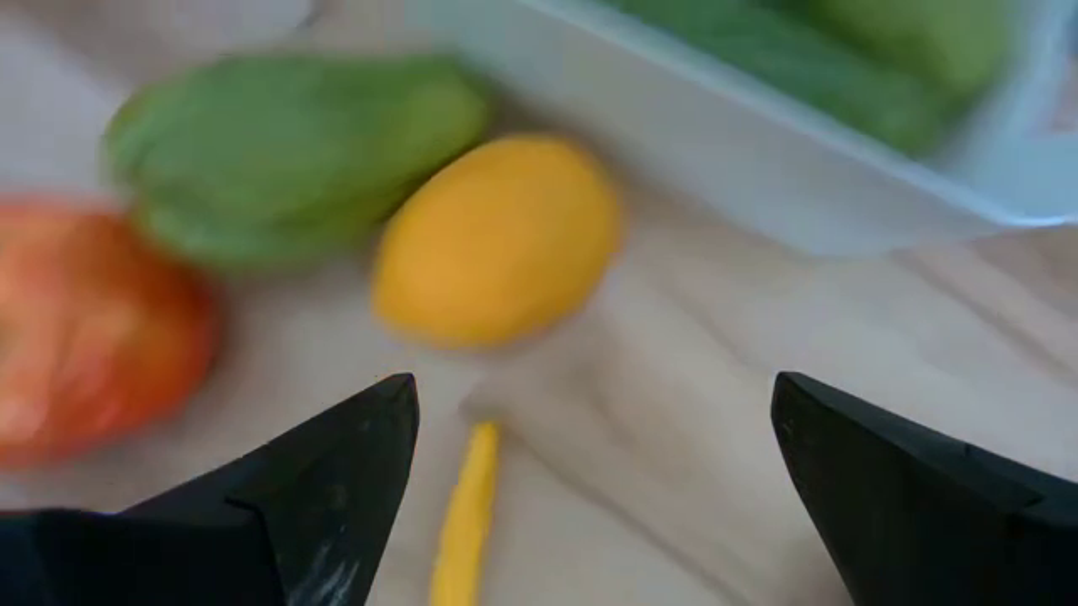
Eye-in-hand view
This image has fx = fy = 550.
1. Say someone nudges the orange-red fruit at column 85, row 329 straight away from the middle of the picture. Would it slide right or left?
Left.
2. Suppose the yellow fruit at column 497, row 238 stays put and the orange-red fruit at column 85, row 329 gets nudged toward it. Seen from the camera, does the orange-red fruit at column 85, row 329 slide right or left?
Right.
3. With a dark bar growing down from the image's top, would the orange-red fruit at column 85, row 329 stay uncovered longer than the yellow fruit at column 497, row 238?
Yes.
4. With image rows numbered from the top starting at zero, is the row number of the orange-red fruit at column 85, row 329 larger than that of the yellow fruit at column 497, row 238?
Yes.
